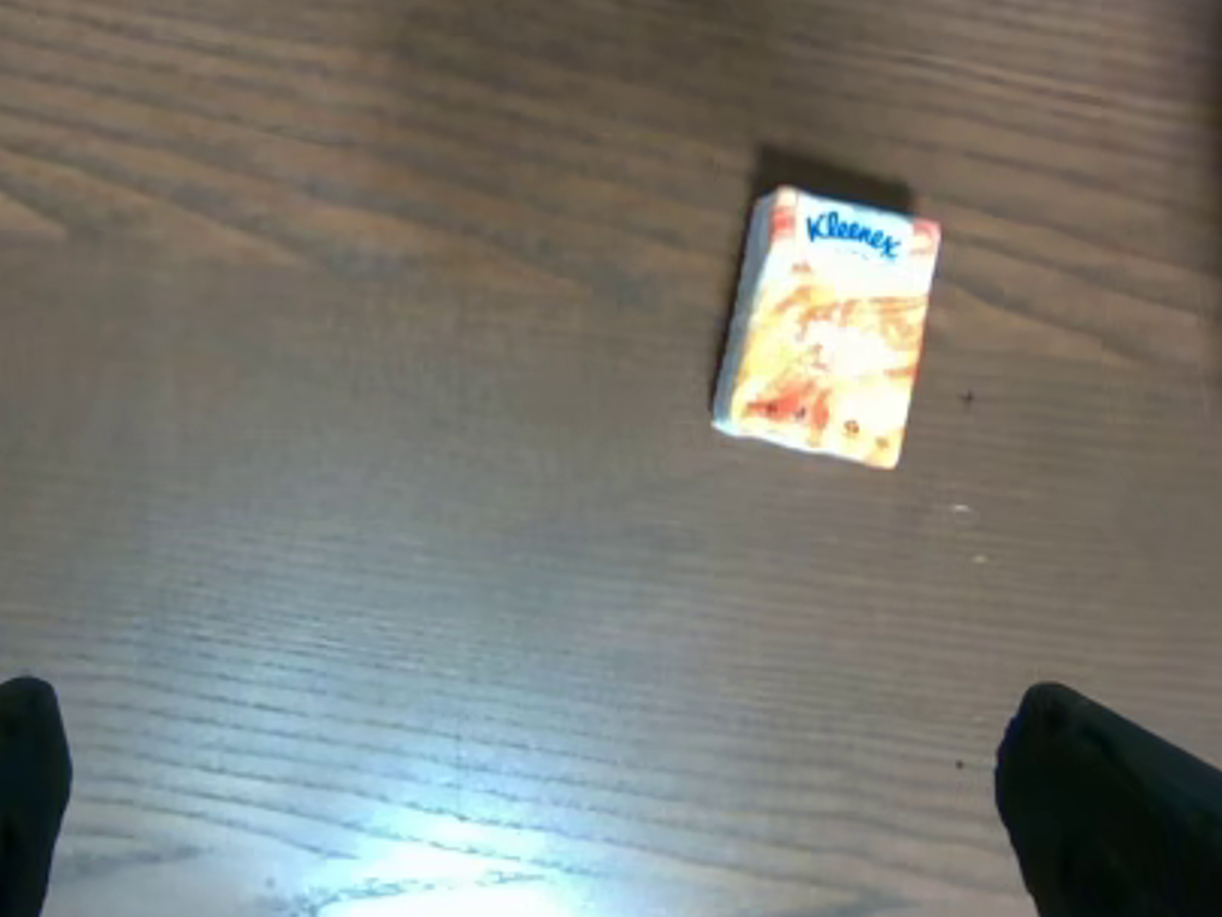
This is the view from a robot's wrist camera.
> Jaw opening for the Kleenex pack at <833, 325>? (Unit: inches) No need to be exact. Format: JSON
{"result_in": 2}
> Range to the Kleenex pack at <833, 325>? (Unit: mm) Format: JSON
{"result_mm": 285}
